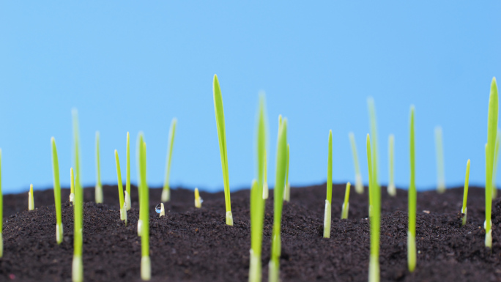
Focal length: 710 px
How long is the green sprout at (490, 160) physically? 6.3 cm.
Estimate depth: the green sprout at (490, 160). 26.7 cm.
